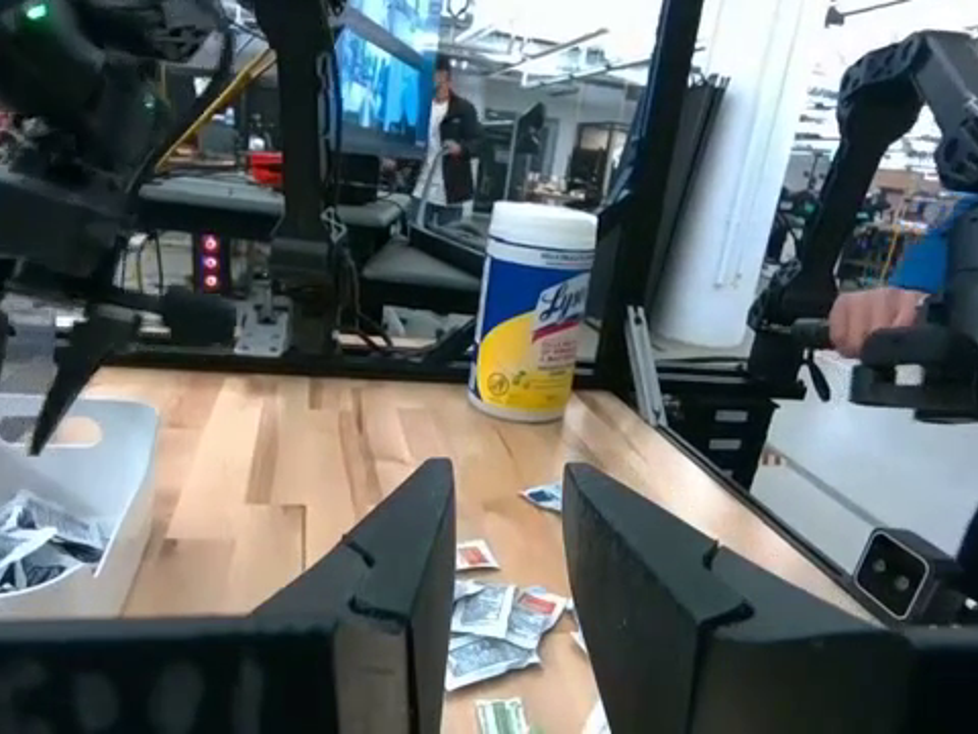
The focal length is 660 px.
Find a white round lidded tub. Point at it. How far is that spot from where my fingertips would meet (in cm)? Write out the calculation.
Where the fingertips would meet: pixel (514, 488), depth ~ 11.0 cm
White round lidded tub: pixel (534, 306), depth ~ 61.1 cm
Forward = object depth - fingertip depth = 61.1 - 11.0 = 50.1 cm
Right of the fingertips ~ 6.5 cm
Down from the fingertips ~ -8.0 cm
Total distance = sqrt(forward**2 + right**2 + down**2) = sqrt(50.1**2 + 6.5**2 + (-8.0)**2) = 51.1 cm
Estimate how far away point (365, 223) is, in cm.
108.3
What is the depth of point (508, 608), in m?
0.370
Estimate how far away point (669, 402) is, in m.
0.773
